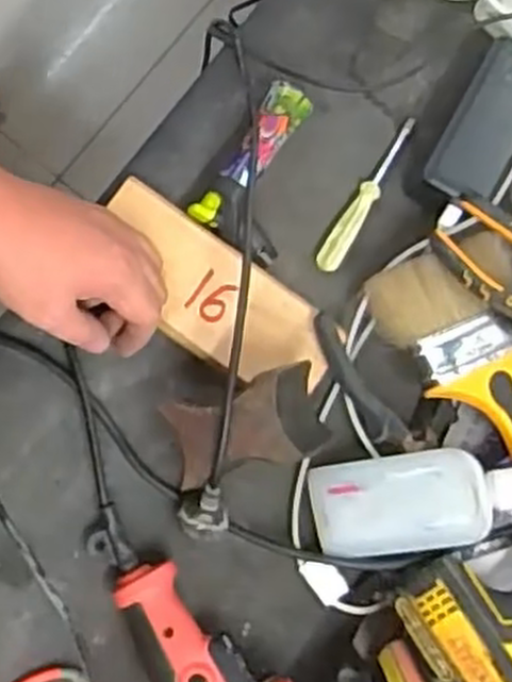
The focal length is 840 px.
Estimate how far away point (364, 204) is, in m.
0.638
